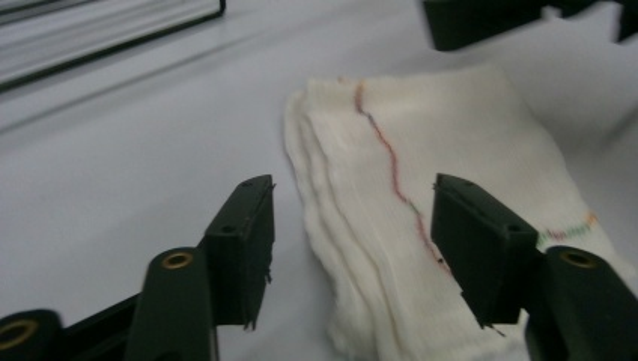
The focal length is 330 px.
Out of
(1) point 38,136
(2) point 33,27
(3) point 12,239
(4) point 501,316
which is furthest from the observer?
(2) point 33,27

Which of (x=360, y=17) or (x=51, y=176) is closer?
(x=51, y=176)

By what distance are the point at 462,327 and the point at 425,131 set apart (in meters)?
0.106

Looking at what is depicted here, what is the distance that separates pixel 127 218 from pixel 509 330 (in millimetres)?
178

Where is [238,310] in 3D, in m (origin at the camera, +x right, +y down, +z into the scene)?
(-0.018, 0.029, 0.073)

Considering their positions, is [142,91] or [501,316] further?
[142,91]

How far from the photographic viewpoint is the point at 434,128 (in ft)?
0.640

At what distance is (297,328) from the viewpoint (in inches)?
5.31

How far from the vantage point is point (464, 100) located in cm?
20.9

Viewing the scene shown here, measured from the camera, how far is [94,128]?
0.541 ft

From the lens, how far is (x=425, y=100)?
205mm

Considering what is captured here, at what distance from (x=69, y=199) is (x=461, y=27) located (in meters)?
0.184

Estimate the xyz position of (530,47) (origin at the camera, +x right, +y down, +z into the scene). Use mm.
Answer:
(160, -101, 245)

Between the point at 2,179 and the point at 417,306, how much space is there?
7.70 inches

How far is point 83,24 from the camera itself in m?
0.196

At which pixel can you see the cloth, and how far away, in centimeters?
(422, 172), 17.9 centimeters

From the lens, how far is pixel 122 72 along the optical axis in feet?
0.602

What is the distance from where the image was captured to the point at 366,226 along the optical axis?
16.0cm
